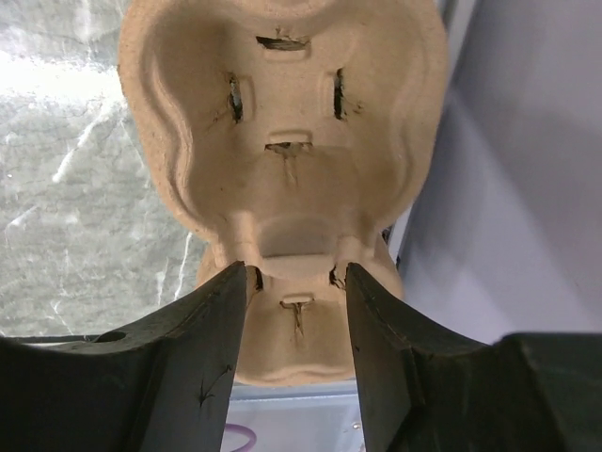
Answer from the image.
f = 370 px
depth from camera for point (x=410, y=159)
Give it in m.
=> about 0.141 m
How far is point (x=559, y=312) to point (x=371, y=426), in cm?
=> about 12.5 cm
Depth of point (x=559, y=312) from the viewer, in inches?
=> about 6.6 in
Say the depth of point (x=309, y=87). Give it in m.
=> about 0.161 m
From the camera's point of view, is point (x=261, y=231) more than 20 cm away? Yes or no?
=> no
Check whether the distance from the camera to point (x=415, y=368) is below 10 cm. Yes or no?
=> yes
